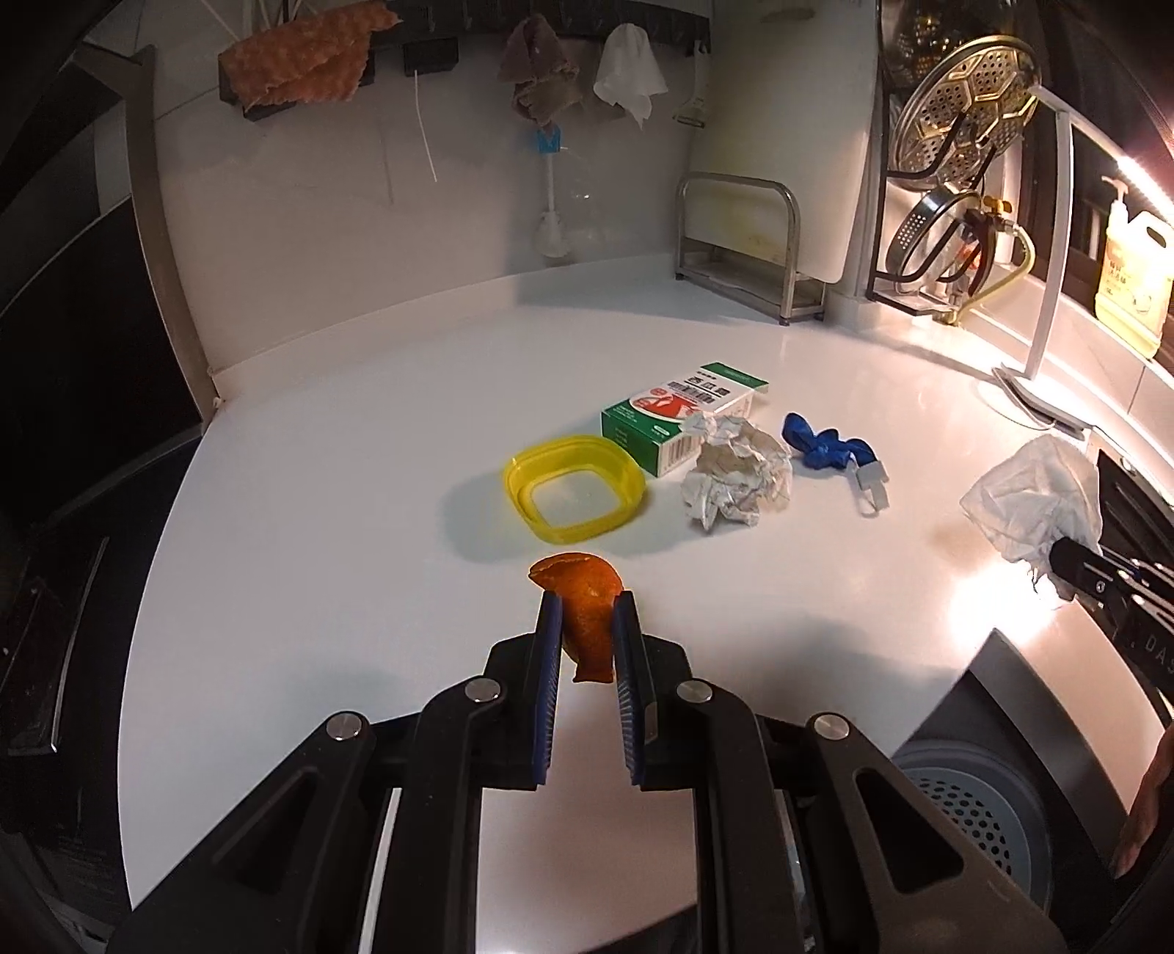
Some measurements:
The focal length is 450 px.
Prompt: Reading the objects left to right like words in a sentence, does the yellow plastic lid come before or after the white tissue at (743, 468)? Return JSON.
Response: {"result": "before"}

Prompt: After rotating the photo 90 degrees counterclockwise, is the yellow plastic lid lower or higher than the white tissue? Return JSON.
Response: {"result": "lower"}

